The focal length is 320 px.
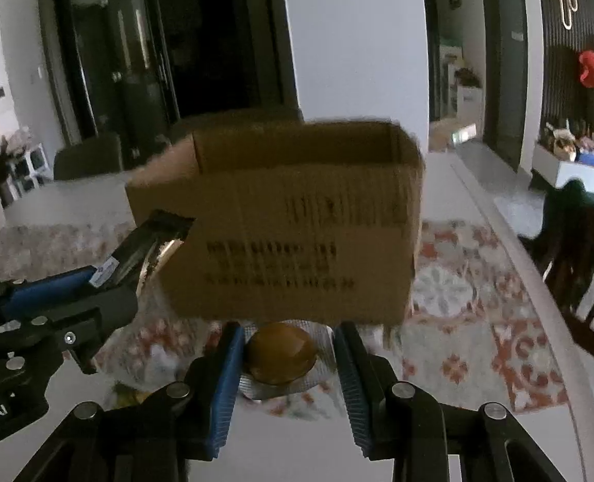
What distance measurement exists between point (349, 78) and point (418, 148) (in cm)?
121.9

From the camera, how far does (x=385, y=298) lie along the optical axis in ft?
0.821

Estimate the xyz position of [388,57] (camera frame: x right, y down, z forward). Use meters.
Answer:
(0.393, -0.787, 1.160)

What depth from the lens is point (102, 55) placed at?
1.397 metres

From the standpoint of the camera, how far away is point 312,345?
111 mm

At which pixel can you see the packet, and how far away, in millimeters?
[153, 241], 143 millimeters

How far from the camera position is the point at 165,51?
4.481ft

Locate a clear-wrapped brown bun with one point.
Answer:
(282,354)

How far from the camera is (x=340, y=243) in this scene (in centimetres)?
22.5

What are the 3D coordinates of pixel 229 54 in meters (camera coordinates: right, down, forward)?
(-0.341, -0.962, 1.411)

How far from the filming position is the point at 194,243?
0.809 ft

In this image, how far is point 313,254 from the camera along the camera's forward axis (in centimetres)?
23.5

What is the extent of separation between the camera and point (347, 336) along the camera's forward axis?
104 mm

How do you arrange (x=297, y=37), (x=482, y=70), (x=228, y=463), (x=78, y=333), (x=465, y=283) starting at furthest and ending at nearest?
1. (x=482, y=70)
2. (x=297, y=37)
3. (x=465, y=283)
4. (x=228, y=463)
5. (x=78, y=333)

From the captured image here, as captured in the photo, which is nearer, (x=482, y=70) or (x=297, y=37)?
(x=297, y=37)

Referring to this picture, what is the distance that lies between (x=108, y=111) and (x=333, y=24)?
1.423 m

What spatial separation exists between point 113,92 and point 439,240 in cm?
194.9

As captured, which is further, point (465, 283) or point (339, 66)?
point (339, 66)

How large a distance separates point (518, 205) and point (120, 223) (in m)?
2.286
